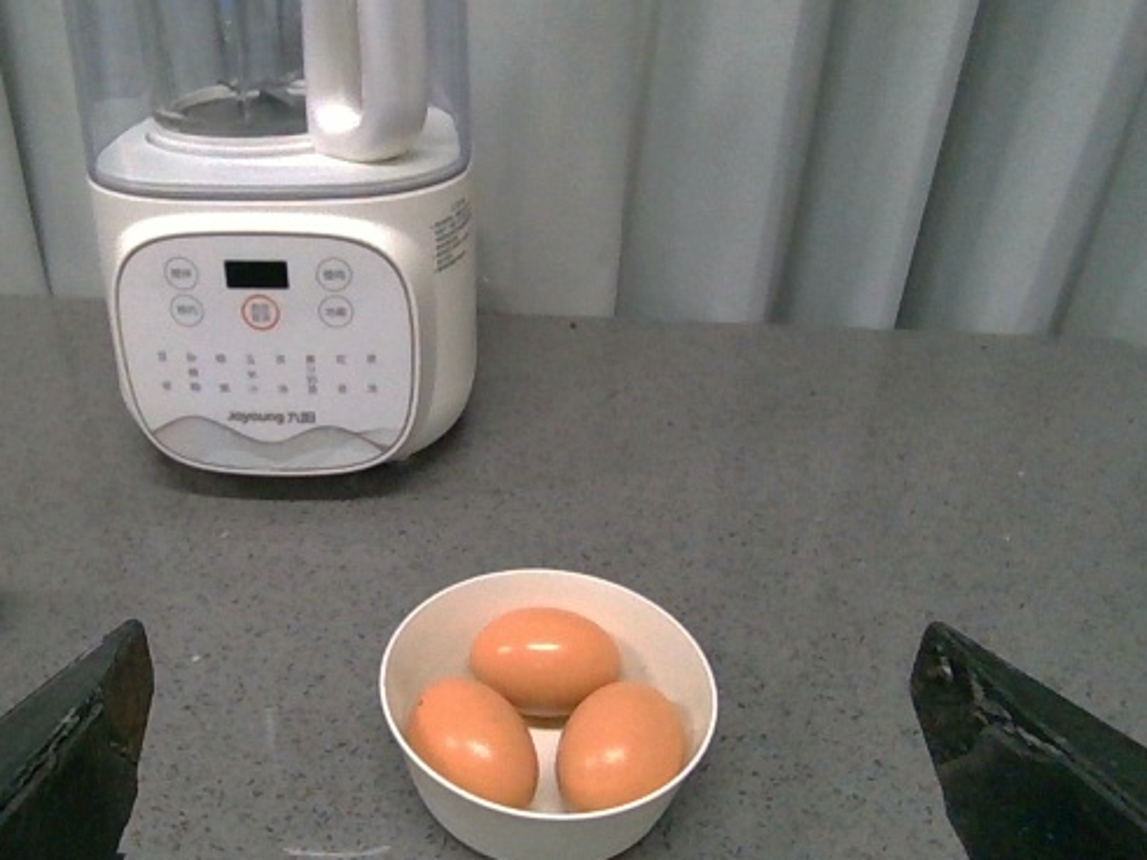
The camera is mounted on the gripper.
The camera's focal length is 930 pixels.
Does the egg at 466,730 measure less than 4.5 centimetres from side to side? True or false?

true

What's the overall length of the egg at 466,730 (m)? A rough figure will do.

0.05 metres

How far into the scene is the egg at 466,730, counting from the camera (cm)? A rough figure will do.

31 centimetres

